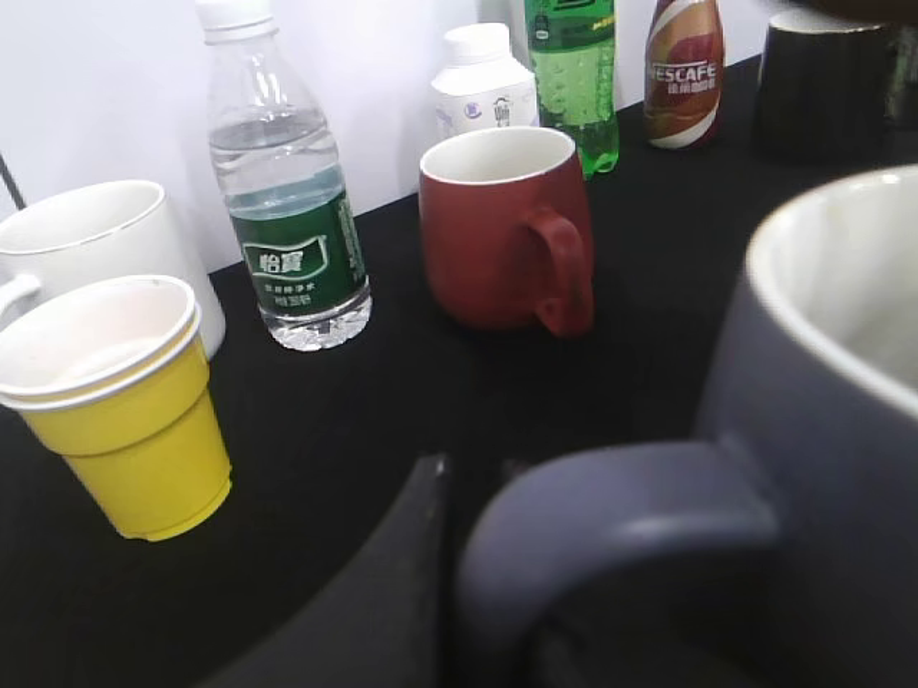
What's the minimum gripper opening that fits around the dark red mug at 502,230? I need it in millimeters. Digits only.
83
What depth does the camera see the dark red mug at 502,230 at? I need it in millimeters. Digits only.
322
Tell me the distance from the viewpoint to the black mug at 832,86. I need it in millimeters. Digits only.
448
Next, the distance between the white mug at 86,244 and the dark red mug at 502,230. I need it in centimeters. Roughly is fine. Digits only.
18
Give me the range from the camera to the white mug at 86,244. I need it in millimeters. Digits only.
313
